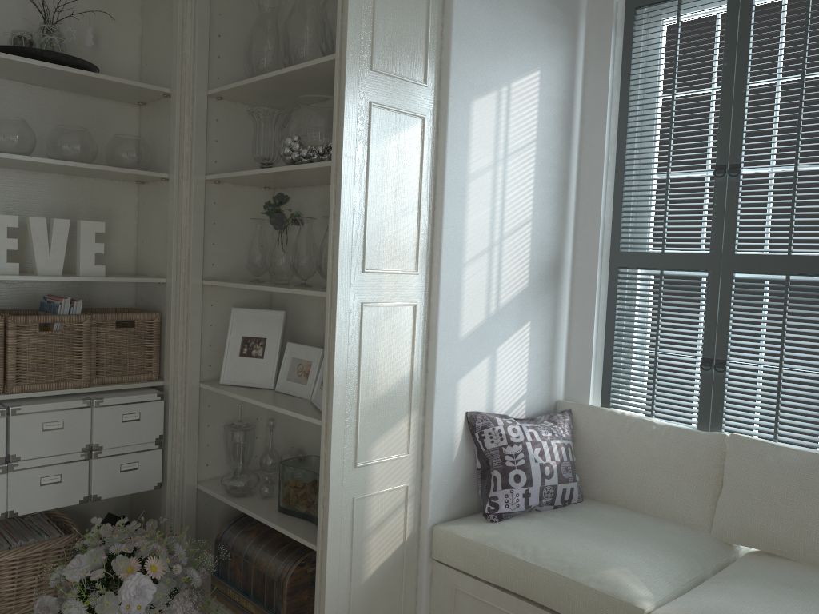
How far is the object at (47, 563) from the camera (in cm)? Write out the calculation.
Edge pixels: (30, 514), (36, 593)
Actual span ≈ 30.1 cm
Apparent span = √((36 - 30)² + (593 - 514)²) = 79 px
Focal length ≈ 710 px
Distance from the camera = focal length × actual span / apparent span = 710 × 30.1 / 79 = 270.5 cm
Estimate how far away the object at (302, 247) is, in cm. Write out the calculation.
Edge pixels: (306, 217), (303, 286)
Actual span ≈ 25.4 cm
Apparent span = √((306 - 303)² + (286 - 217)²) = 69 px
Distance from the camera = focal length × actual span / apparent span = 710 × 25.4 / 69 = 261.4 cm
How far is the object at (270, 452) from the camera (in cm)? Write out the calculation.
Edge pixels: (274, 418), (263, 472)
Actual span ≈ 22.5 cm
Apparent span = √((274 - 263)² + (472 - 418)²) = 55 px
Distance from the camera = focal length × actual span / apparent span = 710 × 22.5 / 55 = 290.5 cm
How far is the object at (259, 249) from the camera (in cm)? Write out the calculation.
Edge pixels: (263, 218), (256, 280)
Actual span ≈ 24.9 cm
Apparent span = √((263 - 256)² + (280 - 218)²) = 62 px
Distance from the camera = focal length × actual span / apparent span = 710 × 24.9 / 62 = 285.1 cm
